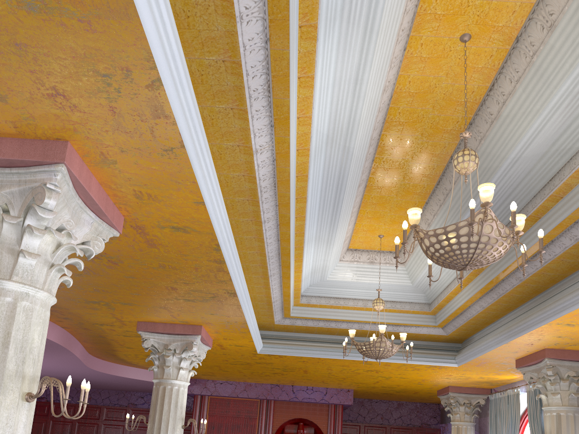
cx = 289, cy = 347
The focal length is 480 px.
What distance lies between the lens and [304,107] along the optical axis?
387 centimetres

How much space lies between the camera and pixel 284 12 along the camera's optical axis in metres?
2.81

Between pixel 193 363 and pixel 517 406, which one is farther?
pixel 517 406

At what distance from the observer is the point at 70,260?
3.70m

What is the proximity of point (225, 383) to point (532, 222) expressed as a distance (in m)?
10.4

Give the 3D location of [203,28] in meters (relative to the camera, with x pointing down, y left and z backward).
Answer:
(-1.87, 0.51, -2.84)

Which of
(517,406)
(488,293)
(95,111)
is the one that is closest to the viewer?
(95,111)

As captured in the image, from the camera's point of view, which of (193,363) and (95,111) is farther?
(193,363)

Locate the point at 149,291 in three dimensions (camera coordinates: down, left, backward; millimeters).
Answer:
(-702, 1777, -6148)

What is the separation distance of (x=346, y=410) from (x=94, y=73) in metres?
14.7

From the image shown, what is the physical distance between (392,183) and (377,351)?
7.94ft

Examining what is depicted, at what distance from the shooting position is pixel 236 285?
18.7ft

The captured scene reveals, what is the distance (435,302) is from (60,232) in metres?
6.81

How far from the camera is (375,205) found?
7.00m

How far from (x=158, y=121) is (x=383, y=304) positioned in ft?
17.6

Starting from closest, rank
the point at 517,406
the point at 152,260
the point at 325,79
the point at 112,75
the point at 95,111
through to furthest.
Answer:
the point at 112,75 < the point at 95,111 < the point at 325,79 < the point at 152,260 < the point at 517,406

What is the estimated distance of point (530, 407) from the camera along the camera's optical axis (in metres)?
9.99

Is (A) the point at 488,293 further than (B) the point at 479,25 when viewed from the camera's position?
Yes

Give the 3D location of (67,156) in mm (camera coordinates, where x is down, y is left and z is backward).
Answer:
(-1209, 1412, -3074)

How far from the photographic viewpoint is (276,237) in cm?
578

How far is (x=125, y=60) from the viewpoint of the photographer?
2391mm

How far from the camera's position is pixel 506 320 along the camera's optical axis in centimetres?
802

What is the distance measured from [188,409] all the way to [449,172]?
12.6 meters
